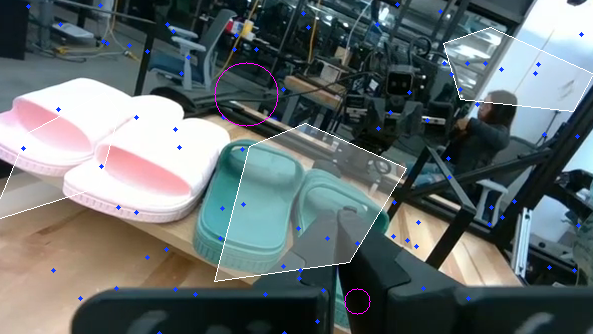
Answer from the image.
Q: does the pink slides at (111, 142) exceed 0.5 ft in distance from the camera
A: yes
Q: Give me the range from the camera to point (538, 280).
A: 2.4 ft
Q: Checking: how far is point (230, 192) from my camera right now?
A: 1.0 ft
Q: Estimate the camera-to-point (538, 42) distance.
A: 11.1 ft
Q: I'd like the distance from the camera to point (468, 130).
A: 5.7 ft
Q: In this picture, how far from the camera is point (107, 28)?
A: 11.9 ft
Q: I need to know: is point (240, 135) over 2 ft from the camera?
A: yes
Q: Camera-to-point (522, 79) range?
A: 11.4 ft
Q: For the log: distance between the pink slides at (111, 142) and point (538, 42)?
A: 14.2 ft
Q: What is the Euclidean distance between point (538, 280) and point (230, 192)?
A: 2.6 ft
